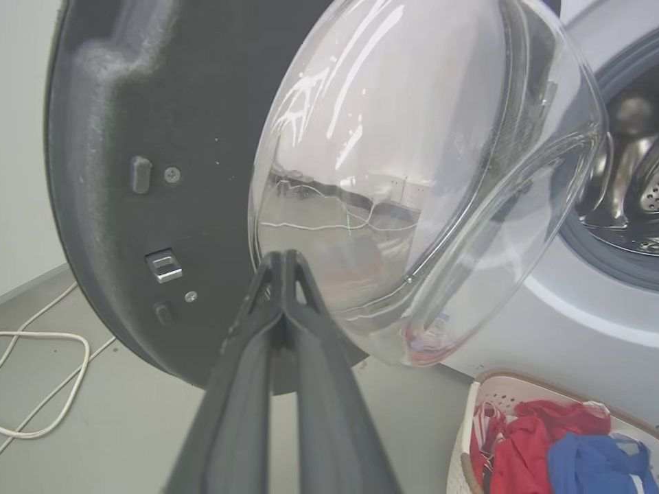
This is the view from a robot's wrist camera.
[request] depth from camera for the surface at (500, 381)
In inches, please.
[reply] I'd say 21 in.
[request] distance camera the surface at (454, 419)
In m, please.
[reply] It's about 0.62 m away.
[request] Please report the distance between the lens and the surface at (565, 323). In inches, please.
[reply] It's about 21 in away.
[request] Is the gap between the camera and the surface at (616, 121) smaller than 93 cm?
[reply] yes
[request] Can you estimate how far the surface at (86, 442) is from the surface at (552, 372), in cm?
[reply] Around 79 cm, point to point.
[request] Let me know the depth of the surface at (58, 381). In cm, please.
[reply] Looks like 61 cm.
